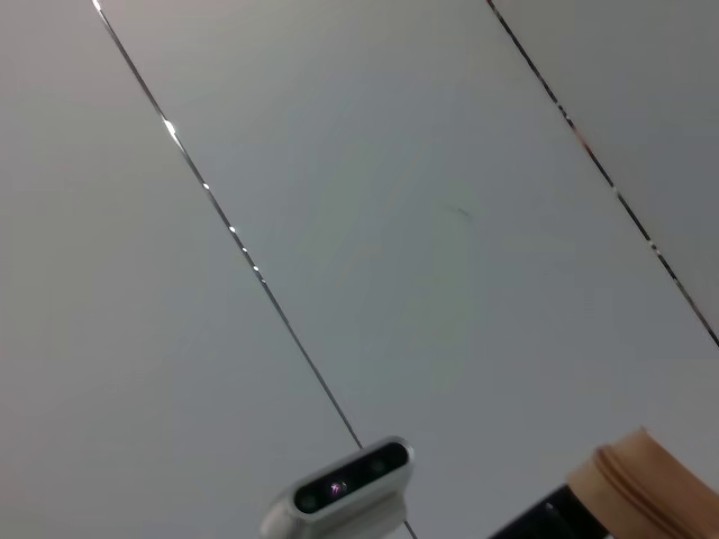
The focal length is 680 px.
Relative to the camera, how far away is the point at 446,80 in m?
0.82

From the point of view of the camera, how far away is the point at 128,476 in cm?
73.3

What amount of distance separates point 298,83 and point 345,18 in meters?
0.10

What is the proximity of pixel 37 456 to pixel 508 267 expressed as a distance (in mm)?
556

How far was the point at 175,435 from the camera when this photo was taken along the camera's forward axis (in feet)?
2.43

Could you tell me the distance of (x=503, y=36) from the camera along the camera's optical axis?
0.82 metres

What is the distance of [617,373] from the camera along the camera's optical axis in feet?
2.58

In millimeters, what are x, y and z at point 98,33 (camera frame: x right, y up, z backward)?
(-311, 275, -794)

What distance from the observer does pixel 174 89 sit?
2.605 feet

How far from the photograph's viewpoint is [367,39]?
81.9cm

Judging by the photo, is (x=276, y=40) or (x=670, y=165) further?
(x=276, y=40)

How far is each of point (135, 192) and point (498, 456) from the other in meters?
0.50

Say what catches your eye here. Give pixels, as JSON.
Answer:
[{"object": "bag", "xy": [646, 495]}]

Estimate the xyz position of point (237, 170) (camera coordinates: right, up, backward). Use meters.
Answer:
(-0.149, 0.117, -0.786)

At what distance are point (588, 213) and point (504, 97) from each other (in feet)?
0.56

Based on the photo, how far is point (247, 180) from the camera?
786mm
